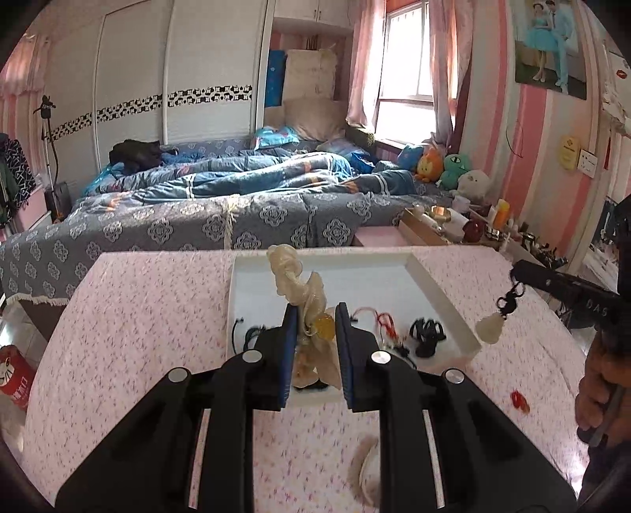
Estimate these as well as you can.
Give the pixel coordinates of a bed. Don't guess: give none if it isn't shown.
(196,213)
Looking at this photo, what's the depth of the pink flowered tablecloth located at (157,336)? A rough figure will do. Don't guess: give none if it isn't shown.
Around 27 cm
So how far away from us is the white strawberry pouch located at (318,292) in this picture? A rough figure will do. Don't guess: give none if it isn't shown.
none
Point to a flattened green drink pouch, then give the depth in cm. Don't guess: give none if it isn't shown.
none
